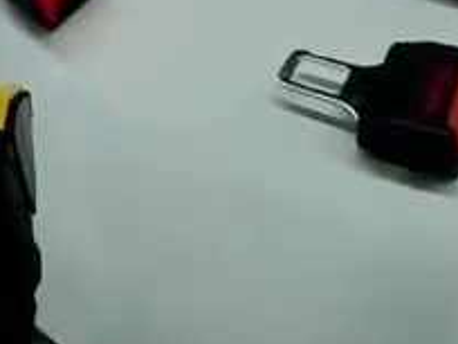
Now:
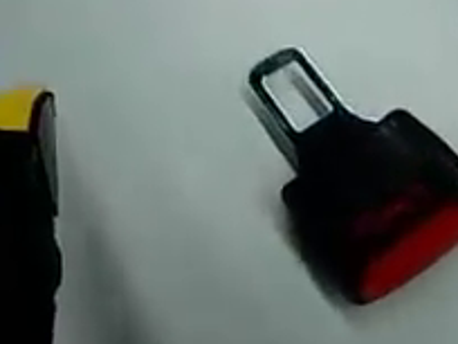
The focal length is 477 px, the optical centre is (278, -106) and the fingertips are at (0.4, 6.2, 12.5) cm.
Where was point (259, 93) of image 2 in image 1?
[295, 85]
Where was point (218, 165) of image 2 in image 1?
[292, 151]
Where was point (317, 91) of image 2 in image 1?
[332, 64]
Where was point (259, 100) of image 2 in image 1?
[298, 90]
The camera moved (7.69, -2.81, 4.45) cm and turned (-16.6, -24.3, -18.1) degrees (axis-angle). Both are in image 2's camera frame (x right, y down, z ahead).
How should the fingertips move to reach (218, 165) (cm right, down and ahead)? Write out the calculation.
In image 1: (292, 151)
Lens distortion: significant, but it mostly cancels in the depth
Without the rotation = (292, 151) rotated by (16.6, 24.3, 18.1) degrees = (434, 28)
Parallax in x = 434 - 218 = 216 px
Pixels from centre = 434 - 278 = 156 px
Depth = (focal length * move right - pixels from centre * move ahead) / parallax = (477 * 7.69 - 156 * 4.45) / 216 = (3668.13 - 694.2) / 216 = 2973.93 / 216 = 13.8 cm
Right of the camera ~ -2.0 cm
Down from the camera ~ 8.9 cm
From the fingertips = (right, down, depth) - fingertips = (-2.0, 8.9, 13.8) - (0.4, 6.2, 12.5) = (-2.4, 2.7, 1.3) cm
Is that point where the fingertips would close? no
